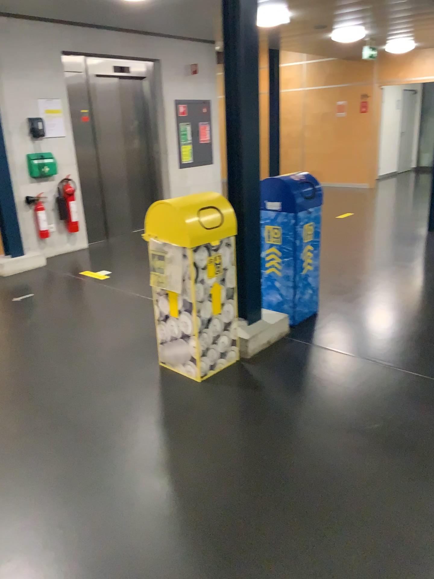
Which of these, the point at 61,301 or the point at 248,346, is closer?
the point at 248,346

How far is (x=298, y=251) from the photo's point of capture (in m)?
3.43

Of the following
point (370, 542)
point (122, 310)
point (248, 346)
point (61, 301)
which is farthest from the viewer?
point (61, 301)

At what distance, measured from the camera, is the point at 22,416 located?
257 cm

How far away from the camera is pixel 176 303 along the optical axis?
2.81 m

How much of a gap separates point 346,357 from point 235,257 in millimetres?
947

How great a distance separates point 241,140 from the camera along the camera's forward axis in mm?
2998

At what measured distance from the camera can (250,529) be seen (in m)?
1.79

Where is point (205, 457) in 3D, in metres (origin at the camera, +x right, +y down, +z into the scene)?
(-0.05, 0.79, 2.20)

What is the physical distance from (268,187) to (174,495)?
217cm

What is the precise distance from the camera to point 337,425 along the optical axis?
237 cm

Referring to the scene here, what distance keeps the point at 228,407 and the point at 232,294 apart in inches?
28.4

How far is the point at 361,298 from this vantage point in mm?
3994

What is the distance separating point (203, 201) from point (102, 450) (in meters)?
1.40

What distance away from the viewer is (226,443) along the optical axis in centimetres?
229

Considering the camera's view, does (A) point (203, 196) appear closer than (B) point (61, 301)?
Yes

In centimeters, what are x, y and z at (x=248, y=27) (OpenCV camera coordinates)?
(19, -151, 284)

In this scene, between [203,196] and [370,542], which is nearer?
[370,542]

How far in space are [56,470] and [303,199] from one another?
2263mm

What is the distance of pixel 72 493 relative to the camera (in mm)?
2012

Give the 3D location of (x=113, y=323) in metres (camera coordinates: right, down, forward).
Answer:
(-0.80, 0.31, 3.74)

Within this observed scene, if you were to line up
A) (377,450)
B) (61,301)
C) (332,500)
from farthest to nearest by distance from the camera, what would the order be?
(61,301), (377,450), (332,500)

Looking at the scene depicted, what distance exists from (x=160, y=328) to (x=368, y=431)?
1.32 m
